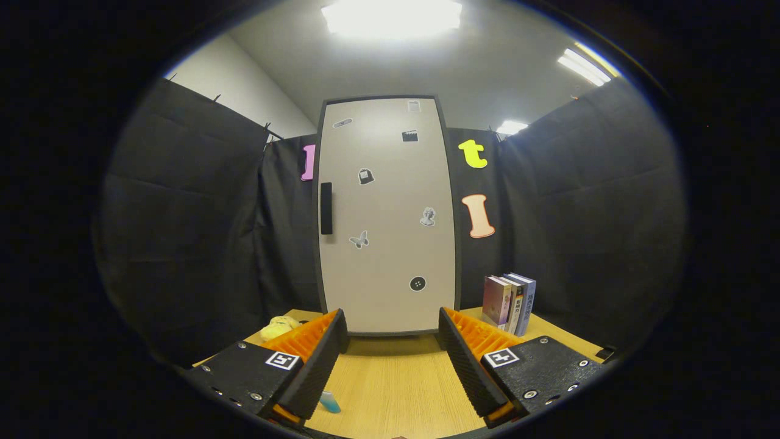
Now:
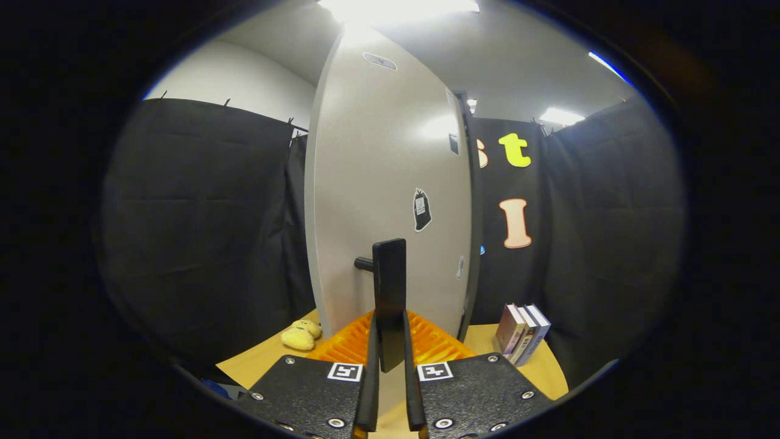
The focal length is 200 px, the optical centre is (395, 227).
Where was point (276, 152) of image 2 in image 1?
[252, 154]
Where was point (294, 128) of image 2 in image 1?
[269, 133]
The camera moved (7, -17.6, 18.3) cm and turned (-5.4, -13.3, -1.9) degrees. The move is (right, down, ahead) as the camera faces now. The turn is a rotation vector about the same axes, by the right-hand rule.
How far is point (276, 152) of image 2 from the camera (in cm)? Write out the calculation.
In image 1: (252, 154)
Lens distortion: too large to triangulate
Depth by eye ≈ 108.2 cm
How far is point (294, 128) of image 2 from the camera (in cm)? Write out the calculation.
In image 1: (269, 133)
Lens distortion: too large to triangulate
Depth by eye ≈ 122.1 cm
